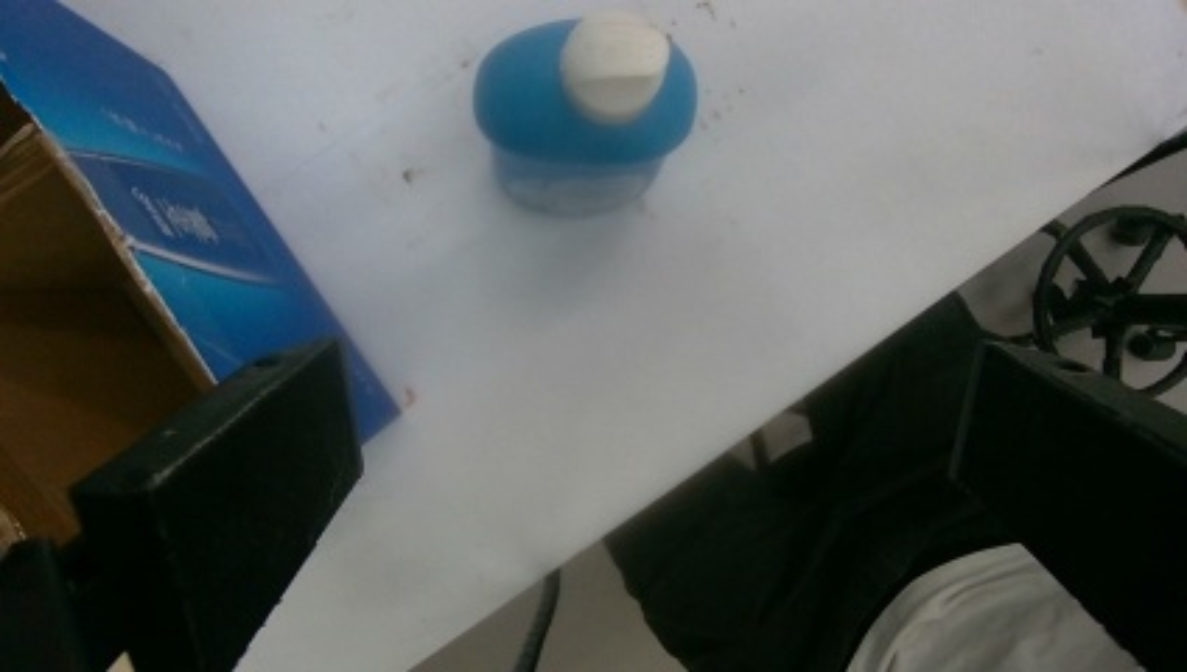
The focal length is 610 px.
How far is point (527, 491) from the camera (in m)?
0.390
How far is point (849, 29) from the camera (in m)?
0.388
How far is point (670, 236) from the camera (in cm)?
38.7
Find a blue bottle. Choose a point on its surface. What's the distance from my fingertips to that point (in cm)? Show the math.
Where the fingertips would meet: pixel (645, 376), depth: about 11.4 cm
Blue bottle: pixel (586, 113), depth: about 20.0 cm
Ahead = object depth - fingertip depth = 20.0 - 11.4 = 8.6 cm
Right of the fingertips: about -1.2 cm
Down from the fingertips: about -8.1 cm
Total distance = sqrt(ahead^2 + right^2 + down^2) = sqrt(8.6^2 + (-1.2)^2 + (-8.1)^2) = 11.9 cm
